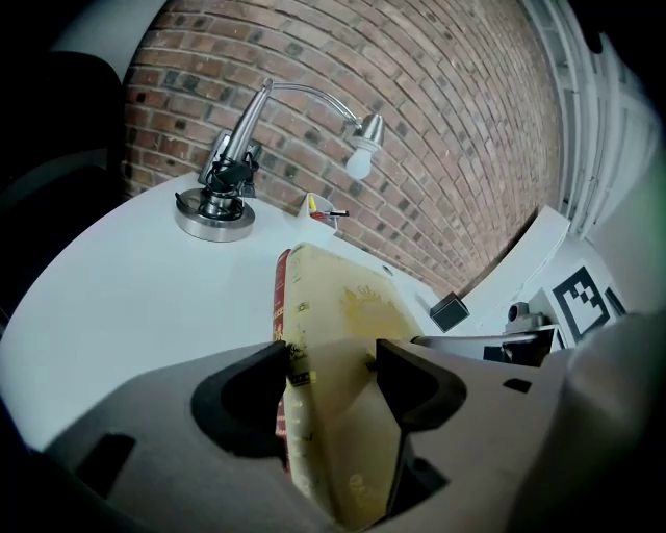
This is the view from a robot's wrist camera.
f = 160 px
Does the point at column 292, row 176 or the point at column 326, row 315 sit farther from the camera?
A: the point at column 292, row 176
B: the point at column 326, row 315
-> A
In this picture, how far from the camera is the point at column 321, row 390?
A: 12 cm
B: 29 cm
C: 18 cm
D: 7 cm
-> D
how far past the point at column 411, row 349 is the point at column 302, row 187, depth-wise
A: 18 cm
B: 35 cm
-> B
